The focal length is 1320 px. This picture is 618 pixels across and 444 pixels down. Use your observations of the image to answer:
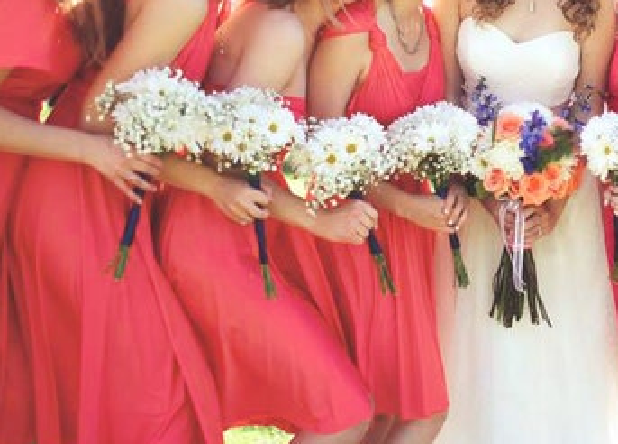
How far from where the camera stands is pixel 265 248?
14.8 ft

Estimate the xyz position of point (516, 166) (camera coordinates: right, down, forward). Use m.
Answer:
(0.74, -0.20, 4.67)

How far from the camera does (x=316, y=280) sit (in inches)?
188

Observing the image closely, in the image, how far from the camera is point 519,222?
4905 millimetres

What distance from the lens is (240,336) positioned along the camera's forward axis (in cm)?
448

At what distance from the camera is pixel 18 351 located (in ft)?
14.7

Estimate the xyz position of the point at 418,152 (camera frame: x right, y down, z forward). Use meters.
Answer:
(0.39, -0.25, 4.70)

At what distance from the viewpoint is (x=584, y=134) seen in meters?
4.65

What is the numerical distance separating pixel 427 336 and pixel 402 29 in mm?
1207

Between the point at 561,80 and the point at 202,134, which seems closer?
the point at 202,134

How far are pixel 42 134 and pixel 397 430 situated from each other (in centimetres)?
168

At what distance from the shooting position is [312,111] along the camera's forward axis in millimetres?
4974

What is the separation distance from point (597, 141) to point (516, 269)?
627 millimetres

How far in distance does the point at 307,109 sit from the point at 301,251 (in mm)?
573

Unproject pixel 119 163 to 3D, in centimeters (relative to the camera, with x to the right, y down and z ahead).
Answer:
(-59, -18, 424)

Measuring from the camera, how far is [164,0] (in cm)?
443

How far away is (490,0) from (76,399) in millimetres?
2223

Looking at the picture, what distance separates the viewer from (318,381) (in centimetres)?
450

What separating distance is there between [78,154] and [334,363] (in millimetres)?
1105

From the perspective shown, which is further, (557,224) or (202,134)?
(557,224)
